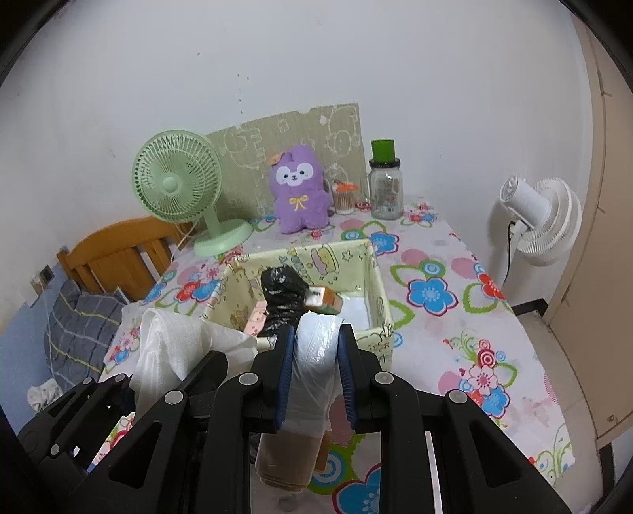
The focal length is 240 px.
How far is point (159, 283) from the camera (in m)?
0.51
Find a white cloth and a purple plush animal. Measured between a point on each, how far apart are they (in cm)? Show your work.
White cloth: pixel (174, 341), depth ≈ 9.9 cm
Purple plush animal: pixel (302, 202), depth ≈ 54.0 cm
Gap across the image ≈ 19.3 cm
Depth gap = 54.0 - 9.9 = 44.1 cm
Total distance = √(gap across the image² + depth gap²) = √(19.3² + 44.1²) = 48.1 cm
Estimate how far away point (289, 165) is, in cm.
55.3
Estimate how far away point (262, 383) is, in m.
0.08
